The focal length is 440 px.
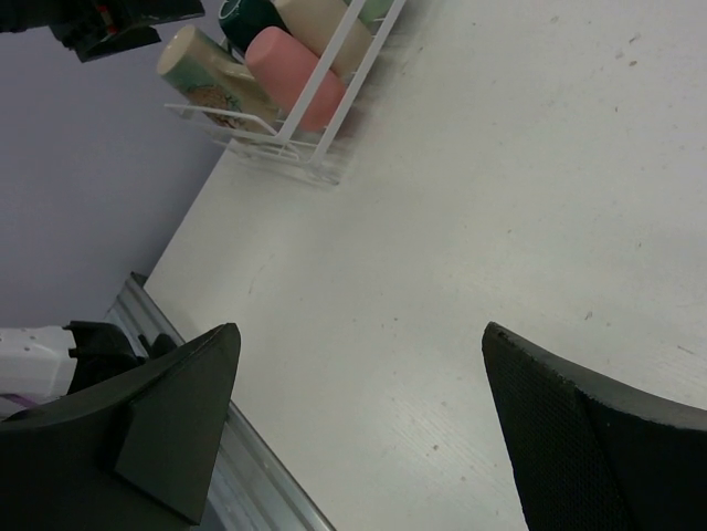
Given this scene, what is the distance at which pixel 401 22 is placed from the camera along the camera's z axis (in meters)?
0.588

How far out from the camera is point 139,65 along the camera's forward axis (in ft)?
2.115

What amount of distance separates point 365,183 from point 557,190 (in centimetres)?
22.0

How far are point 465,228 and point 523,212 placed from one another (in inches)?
2.14

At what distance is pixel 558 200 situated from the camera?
14.66 inches

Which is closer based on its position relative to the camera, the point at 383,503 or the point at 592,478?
the point at 592,478

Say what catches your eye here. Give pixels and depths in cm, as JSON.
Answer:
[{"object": "pink tumbler", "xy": [293, 72], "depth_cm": 47.0}, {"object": "rack", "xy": [309, 166], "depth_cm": 51.0}]

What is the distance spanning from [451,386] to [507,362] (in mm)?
260

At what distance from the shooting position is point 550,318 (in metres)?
0.342

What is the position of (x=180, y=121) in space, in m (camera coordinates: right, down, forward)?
(-0.300, -0.249, 0.712)

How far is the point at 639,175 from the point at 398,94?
0.301 metres

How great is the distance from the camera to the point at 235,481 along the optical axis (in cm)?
46.3

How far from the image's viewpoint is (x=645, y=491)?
63mm

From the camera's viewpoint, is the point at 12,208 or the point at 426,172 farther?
the point at 12,208

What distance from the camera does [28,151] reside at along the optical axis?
23.59 inches

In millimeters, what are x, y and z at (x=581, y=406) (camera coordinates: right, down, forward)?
(41, 25, 81)

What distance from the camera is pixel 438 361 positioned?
38.4 centimetres
